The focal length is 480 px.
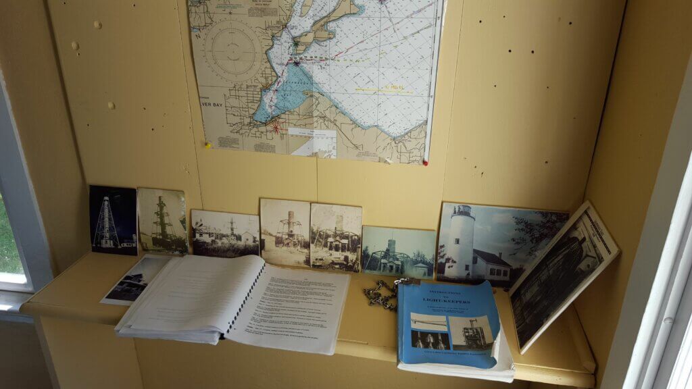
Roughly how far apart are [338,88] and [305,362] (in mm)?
900

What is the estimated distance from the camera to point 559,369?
100 cm

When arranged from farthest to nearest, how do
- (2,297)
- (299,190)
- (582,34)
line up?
(2,297), (299,190), (582,34)

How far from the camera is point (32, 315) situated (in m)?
1.23

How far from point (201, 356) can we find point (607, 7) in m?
1.53

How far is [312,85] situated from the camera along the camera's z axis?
116 cm

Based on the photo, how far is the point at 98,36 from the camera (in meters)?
1.21

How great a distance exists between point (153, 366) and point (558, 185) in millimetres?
1430

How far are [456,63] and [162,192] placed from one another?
0.86 metres

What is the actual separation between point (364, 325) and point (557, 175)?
0.59 metres

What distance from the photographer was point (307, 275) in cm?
130

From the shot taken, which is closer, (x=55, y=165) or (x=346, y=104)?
(x=346, y=104)

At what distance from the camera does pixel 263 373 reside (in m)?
1.60

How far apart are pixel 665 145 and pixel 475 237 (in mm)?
539

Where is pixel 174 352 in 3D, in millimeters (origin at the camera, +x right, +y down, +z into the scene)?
(-582, 536, 1614)

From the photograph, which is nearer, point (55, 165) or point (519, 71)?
point (519, 71)

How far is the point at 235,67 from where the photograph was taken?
118 cm

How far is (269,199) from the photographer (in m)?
1.30

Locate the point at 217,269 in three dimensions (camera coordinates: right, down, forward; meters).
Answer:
(-0.35, 0.21, 1.30)

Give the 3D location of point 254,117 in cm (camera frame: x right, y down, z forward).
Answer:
(-23, -20, 122)

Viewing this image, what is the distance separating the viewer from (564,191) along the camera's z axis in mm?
1161

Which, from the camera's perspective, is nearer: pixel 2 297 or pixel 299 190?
pixel 299 190

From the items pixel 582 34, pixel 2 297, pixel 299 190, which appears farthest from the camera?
pixel 2 297
